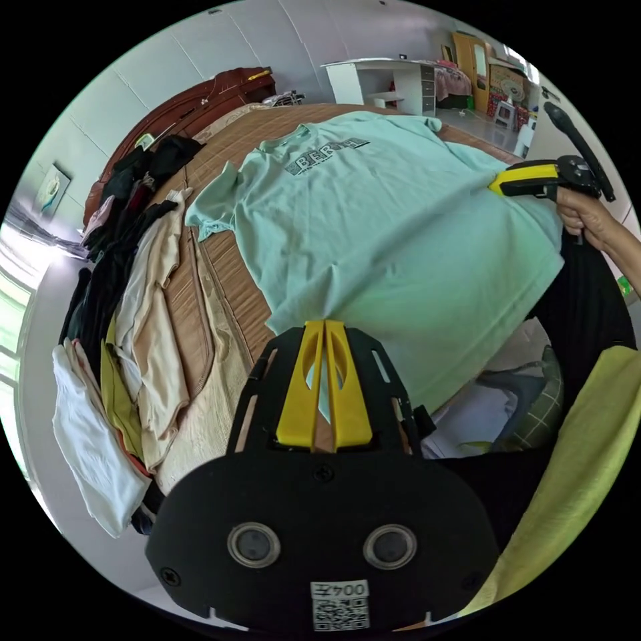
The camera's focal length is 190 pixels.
<question>Note to self: check how much farther the point at (306, 162) is from the camera than the point at (305, 495). I need it in centimeters. Leave out the unit.</question>
<answer>26.3</answer>
<question>Is the point at (244, 274) or the point at (209, 408) the nearer one?</question>
<answer>point at (209, 408)</answer>
<question>what's the real distance the point at (306, 162) to the point at (244, 274)
I need it in centimeters. Leave out the unit.</question>
<answer>28.0</answer>
